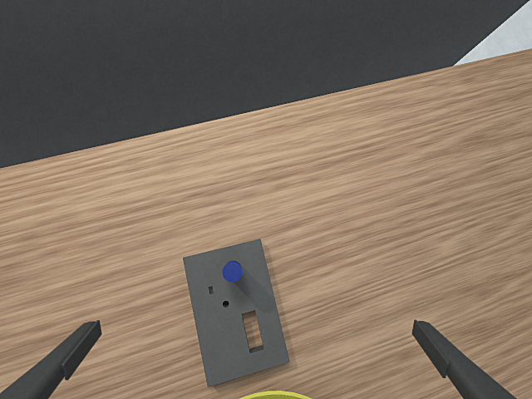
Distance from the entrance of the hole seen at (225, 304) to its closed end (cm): 1.1 cm
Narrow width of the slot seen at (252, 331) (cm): 1.6 cm
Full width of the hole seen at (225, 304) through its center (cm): 0.7 cm
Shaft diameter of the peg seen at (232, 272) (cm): 1.9 cm
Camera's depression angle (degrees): 78 deg
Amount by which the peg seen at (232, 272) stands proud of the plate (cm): 4.7 cm
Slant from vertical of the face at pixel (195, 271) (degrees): 90 deg
